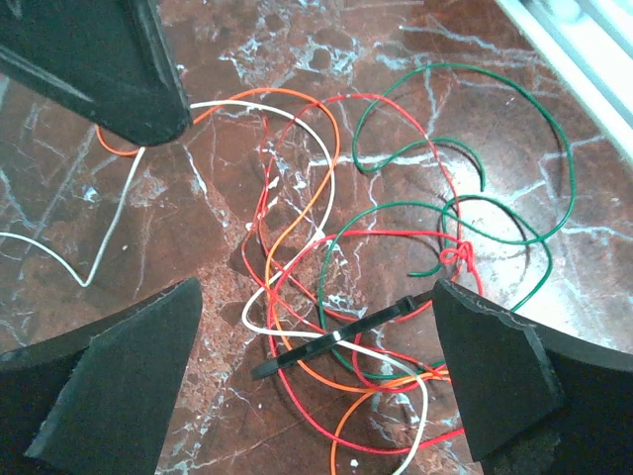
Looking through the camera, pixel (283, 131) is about 10 inches away.
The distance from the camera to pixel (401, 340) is 8 inches.
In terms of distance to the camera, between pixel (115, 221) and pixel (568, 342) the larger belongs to pixel (115, 221).
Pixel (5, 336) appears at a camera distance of 9 inches.
